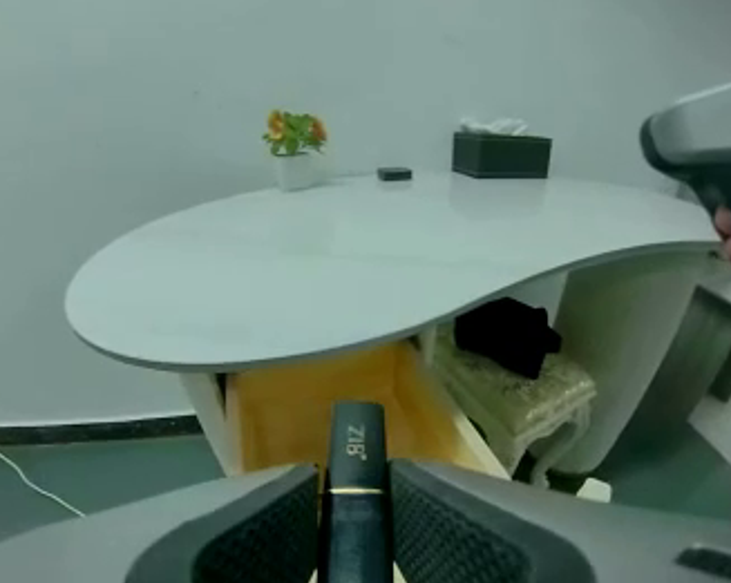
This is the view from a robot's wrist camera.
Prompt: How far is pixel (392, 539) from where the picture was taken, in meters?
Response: 0.097 meters.

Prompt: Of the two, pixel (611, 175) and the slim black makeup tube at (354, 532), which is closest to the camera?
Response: The slim black makeup tube at (354, 532).

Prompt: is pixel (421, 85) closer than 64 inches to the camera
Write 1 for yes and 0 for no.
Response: 1

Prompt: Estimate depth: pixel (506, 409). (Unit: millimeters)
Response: 565 millimeters.

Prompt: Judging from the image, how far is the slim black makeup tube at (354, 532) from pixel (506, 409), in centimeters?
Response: 55.3 centimeters.

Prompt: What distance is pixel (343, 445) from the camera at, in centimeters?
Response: 11.5 centimeters.

